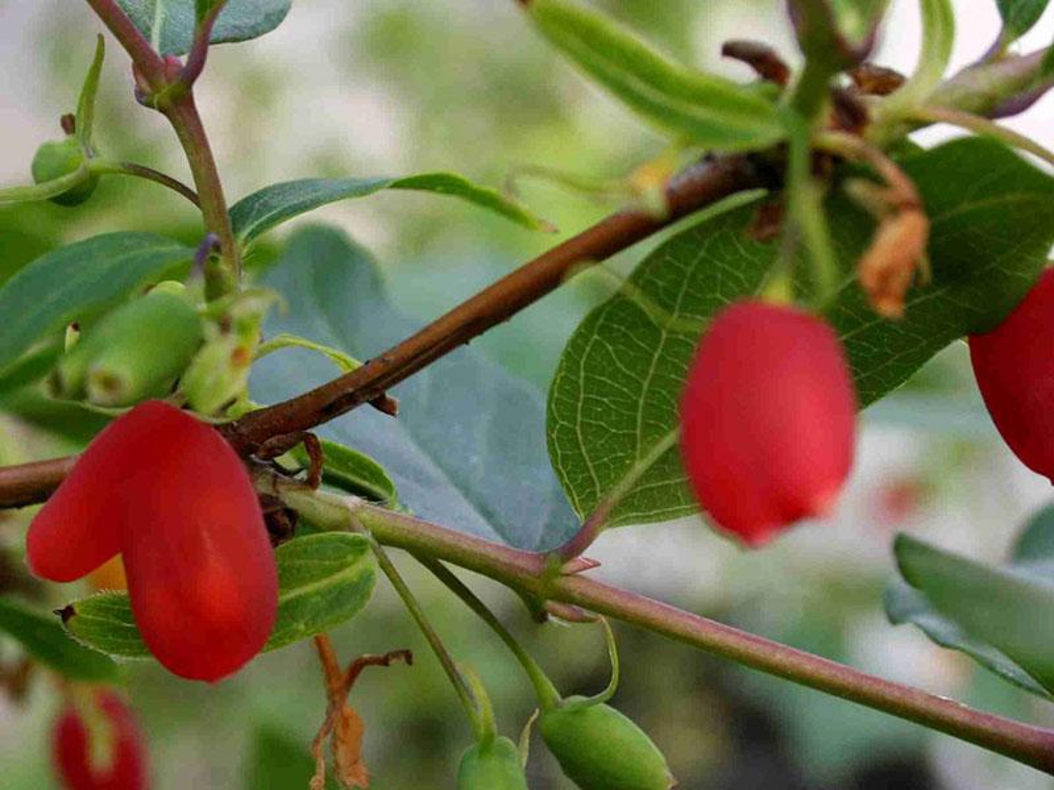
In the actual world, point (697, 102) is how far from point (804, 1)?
0.3 in.
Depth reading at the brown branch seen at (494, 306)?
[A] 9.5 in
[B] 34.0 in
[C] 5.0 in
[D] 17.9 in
C
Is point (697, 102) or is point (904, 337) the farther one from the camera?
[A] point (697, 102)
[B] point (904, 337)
B
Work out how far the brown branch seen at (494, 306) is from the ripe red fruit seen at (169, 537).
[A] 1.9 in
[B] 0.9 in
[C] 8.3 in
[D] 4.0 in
B
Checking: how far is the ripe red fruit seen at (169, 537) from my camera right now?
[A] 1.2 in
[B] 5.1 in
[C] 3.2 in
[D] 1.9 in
B
